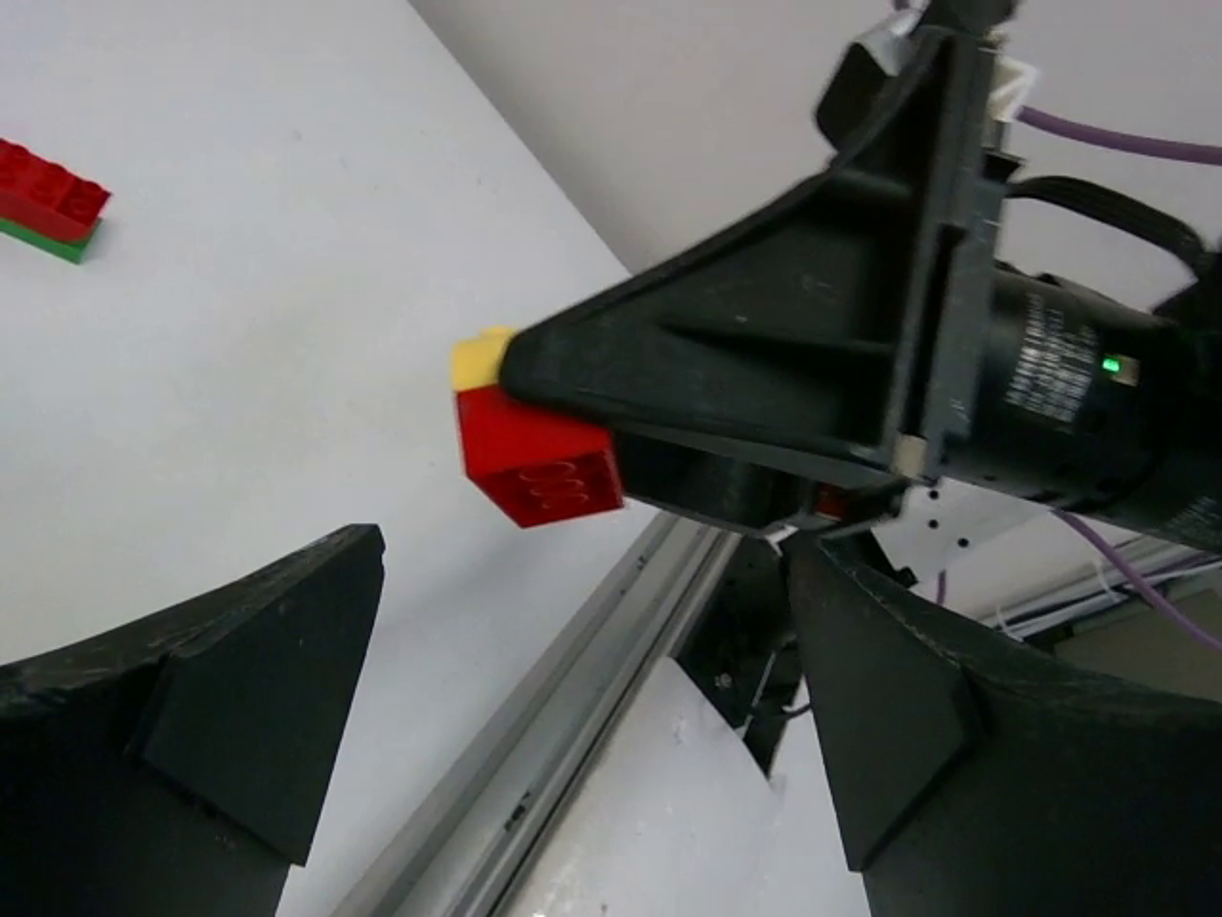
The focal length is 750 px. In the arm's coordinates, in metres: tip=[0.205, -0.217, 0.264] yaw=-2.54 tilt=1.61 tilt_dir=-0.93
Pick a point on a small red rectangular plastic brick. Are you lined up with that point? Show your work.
Small red rectangular plastic brick: pixel (541, 463)
Going straight down, the gripper lands at: (179, 837)
Gap right in the picture ≈ -0.009 m (measured parallel to the ground, though from here the point appears right of the landing spot)
Gap up in the picture ≈ 0.020 m
Picture right, in the arm's axes = (cos(yaw), sin(yaw)) = (cos(-2.54), sin(-2.54)) = (-0.824, -0.566)
Picture up, in the arm's axes = (-sin(yaw), cos(yaw)) = (0.566, -0.824)
Move = gap right * picture right + gap up * picture up = -0.009 * (-0.824, -0.566) + 0.020 * (0.566, -0.824) = (0.019, -0.011) m
Target = tip + move = (0.205, -0.217) + (0.019, -0.011) = (0.224, -0.228) m
Distance to move = sqrt(0.019^2 + (-0.011)^2) = 0.022 m
Lined up (within 0.02 m)? 0.022 >= 0.02, so no
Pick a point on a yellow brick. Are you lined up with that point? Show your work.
Yellow brick: pixel (478, 358)
Going straight down, the gripper lands at: (179, 837)
Gap right in the picture ≈ -0.028 m (measured parallel to the ground, though from here the point appears right of the landing spot)
Gap up in the picture ≈ 0.041 m
Picture right, in the arm's axes = (cos(yaw), sin(yaw)) = (cos(-2.54), sin(-2.54)) = (-0.824, -0.566)
Picture up, in the arm's axes = (-sin(yaw), cos(yaw)) = (0.566, -0.824)
Move = gap right * picture right + gap up * picture up = -0.028 * (-0.824, -0.566) + 0.041 * (0.566, -0.824) = (0.046, -0.018) m
Target = tip + move = (0.205, -0.217) + (0.046, -0.018) = (0.251, -0.235) m
Distance to move = sqrt(0.046^2 + (-0.018)^2) = 0.049 m
Lined up (within 0.02 m)? 0.049 >= 0.02, so no
